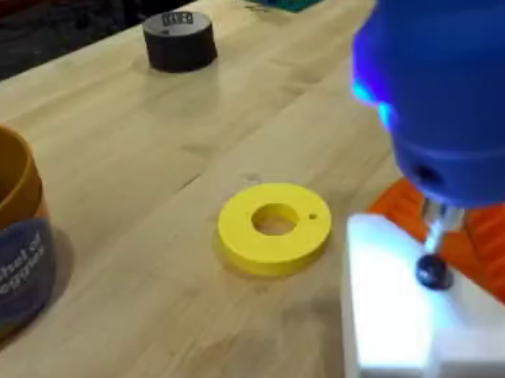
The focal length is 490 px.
* **the black tape roll @ (180, 34) width across:** 8 cm
